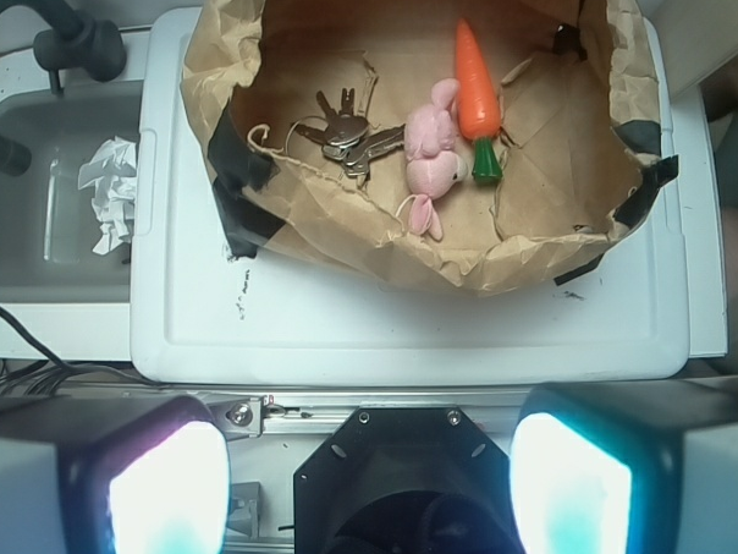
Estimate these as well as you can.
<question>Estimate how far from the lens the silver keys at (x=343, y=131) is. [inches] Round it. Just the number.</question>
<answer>12</answer>
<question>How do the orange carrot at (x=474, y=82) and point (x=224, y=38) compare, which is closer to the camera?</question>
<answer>point (x=224, y=38)</answer>
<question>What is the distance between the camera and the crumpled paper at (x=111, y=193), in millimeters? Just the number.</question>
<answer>317</answer>
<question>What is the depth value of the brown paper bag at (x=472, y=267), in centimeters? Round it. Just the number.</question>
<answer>18</answer>
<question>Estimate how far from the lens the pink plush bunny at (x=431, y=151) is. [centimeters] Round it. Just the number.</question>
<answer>27</answer>
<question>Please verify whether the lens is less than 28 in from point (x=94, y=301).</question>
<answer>Yes.</answer>
